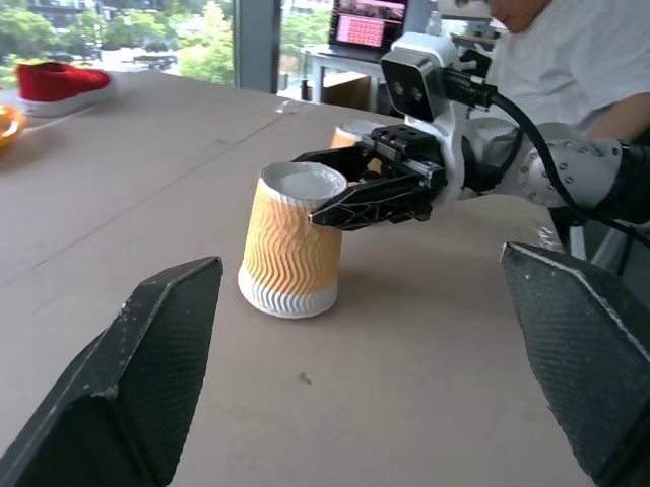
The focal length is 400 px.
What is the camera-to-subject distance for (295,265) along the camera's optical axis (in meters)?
0.266

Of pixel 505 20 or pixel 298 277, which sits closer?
pixel 298 277

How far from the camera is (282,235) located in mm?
257

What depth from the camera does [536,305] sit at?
0.086 m

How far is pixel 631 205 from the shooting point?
31.7cm

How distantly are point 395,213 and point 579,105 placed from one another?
89.9 centimetres

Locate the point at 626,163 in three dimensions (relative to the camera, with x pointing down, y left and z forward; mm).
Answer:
(-63, -234, 311)

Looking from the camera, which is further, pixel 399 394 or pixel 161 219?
pixel 161 219

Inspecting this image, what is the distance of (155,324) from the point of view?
0.223ft

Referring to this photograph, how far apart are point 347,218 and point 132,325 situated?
202 millimetres

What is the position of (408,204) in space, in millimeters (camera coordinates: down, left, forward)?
(-28, -57, 279)

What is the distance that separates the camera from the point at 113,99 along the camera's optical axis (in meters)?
0.673

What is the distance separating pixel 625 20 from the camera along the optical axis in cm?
83.7

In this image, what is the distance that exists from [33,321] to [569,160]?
15.51 inches

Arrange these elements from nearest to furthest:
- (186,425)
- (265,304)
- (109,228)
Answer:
1. (186,425)
2. (265,304)
3. (109,228)

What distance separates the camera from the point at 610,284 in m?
0.070

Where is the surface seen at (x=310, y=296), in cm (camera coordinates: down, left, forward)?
(3.5, 1.0, 27.7)

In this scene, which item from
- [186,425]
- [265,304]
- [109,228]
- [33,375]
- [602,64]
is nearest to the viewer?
[186,425]

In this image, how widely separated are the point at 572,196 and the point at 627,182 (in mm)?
43

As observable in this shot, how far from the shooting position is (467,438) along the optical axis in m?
0.214

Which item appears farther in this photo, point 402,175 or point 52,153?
point 52,153

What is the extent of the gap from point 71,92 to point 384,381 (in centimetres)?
60.5

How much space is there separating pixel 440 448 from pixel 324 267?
0.420 feet
